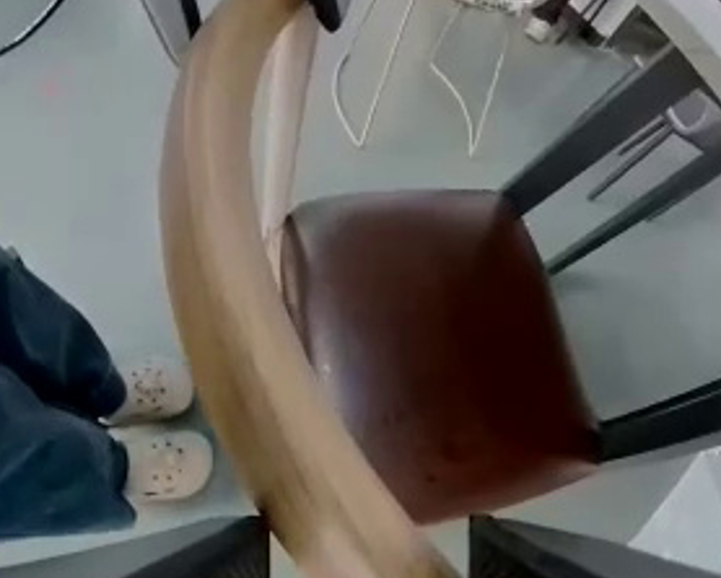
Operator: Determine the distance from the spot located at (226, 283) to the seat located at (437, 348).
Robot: 325 mm
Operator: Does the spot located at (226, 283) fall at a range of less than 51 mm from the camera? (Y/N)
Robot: N
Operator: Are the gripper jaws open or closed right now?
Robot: open, with a gap between them
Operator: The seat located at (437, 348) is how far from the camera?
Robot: 399 mm
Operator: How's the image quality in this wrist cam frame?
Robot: It's evenly lit but soft and a bit blurry, with little fine detail.
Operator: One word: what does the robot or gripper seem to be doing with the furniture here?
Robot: moving
